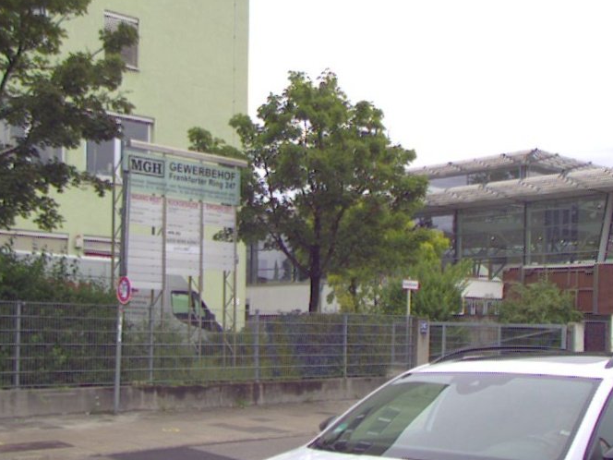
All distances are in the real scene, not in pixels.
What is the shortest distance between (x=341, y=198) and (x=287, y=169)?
114cm

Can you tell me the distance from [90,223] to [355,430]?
68.3ft

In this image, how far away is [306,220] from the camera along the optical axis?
60.3 ft

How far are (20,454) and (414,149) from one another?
9.86 m

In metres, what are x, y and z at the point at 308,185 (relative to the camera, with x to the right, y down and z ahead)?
(0.01, -0.90, 19.77)

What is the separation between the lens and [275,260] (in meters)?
57.0

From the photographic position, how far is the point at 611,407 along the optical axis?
4.32 meters

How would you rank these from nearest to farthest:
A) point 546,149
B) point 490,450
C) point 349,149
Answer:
point 490,450, point 349,149, point 546,149

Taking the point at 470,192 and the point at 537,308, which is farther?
the point at 470,192

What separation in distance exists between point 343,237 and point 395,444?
558 inches

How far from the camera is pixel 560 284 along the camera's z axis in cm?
2751

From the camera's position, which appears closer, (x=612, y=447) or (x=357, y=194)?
(x=612, y=447)

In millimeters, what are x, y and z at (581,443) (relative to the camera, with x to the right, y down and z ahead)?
(1223, 926, 4161)

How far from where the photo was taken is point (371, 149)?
664 inches

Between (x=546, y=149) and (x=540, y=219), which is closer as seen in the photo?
(x=540, y=219)

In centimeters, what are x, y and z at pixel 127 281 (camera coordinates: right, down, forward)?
(-309, 84, 1559)

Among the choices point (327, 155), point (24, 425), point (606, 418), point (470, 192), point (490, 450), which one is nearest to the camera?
point (606, 418)

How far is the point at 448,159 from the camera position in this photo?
5395cm

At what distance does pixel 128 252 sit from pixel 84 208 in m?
9.60

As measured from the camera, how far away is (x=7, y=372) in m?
13.1

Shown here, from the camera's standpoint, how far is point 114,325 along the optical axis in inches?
574

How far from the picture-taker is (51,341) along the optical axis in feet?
45.4

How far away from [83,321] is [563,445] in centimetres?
1059
